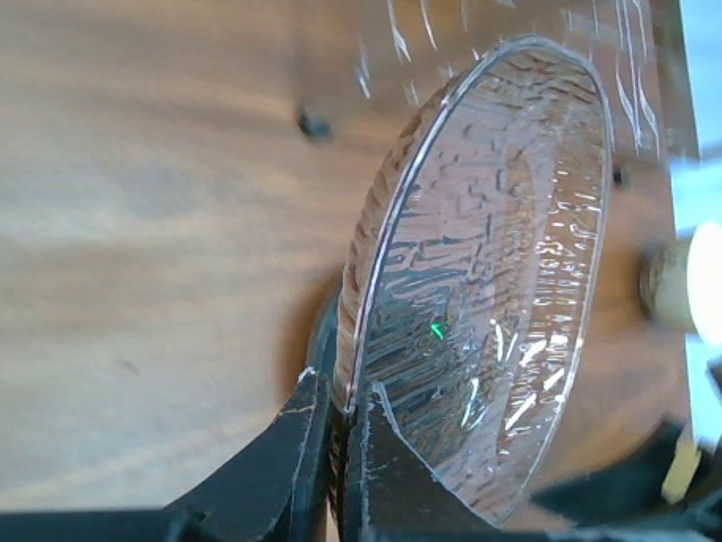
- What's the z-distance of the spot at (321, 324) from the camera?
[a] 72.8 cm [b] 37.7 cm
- b
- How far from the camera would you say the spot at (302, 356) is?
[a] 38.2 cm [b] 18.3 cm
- a
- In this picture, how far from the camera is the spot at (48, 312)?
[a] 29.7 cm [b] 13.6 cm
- a
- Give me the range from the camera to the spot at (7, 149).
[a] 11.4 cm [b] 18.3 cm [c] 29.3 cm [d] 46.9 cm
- c
